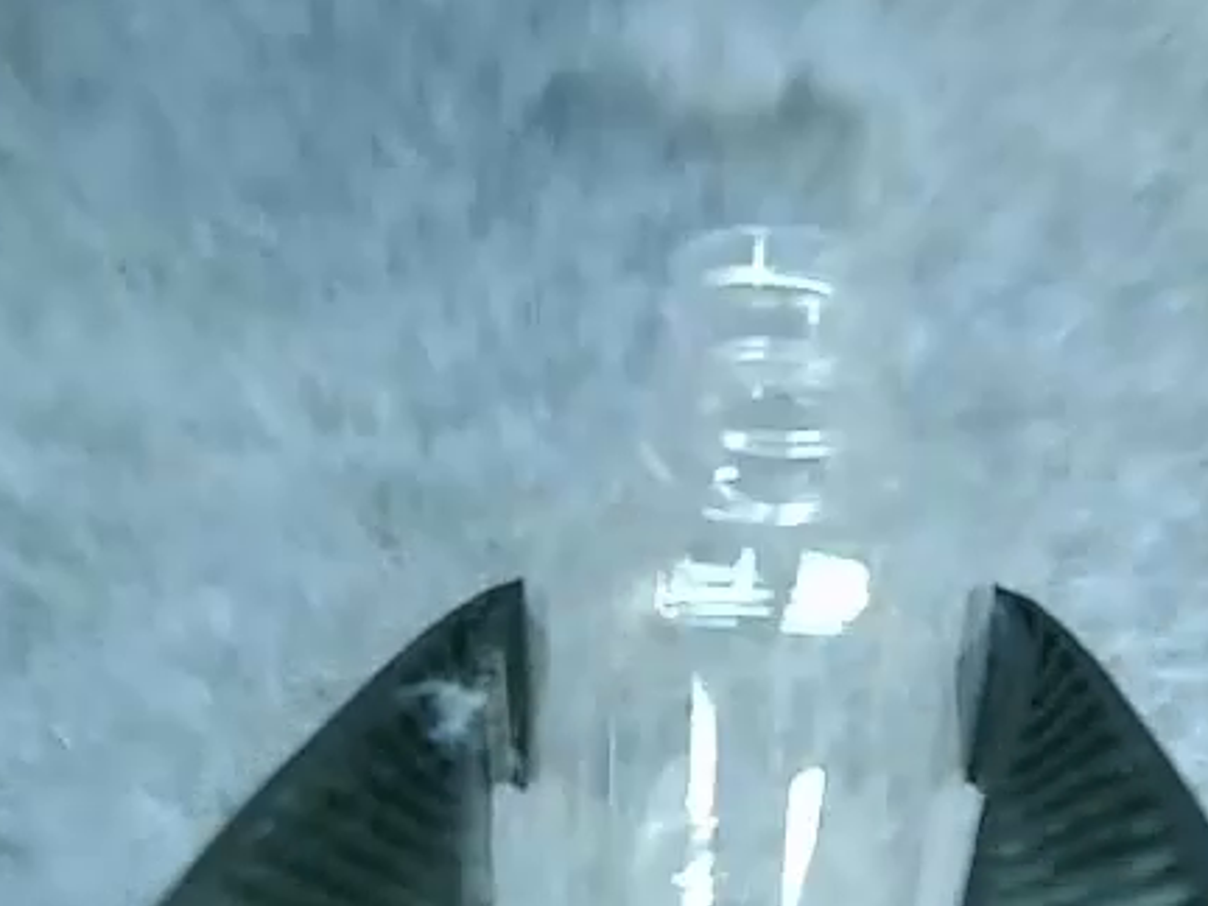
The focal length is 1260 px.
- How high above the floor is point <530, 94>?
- Its height is 0.0 centimeters.
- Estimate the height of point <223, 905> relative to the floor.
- Its height is 8.8 centimeters.
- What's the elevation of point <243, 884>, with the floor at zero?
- Its height is 8.6 centimeters.
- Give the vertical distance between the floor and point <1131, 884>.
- Its height is 8.2 centimeters.
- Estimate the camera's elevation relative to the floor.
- It's 15.0 centimeters up.
